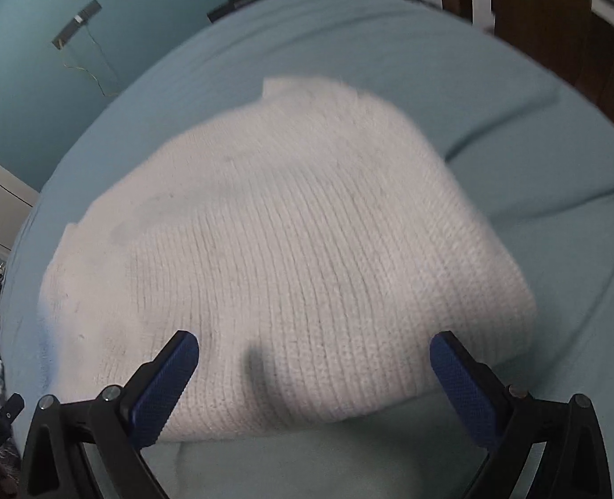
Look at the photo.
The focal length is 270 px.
Q1. Depth estimate for the sweater at (296, 247), please. Measure in inches. Reply in plain English. Not visible? Then just say "unknown".
A1. The sweater at (296, 247) is at a depth of 6.6 in.

Q2. If you measured straight from the point at (145, 304) to the point at (264, 411) with a ruler, what would you get? Measure in inches. Reply in plain English.
A2. Taking depth into account, the point at (145, 304) and the point at (264, 411) are 5.1 in apart.

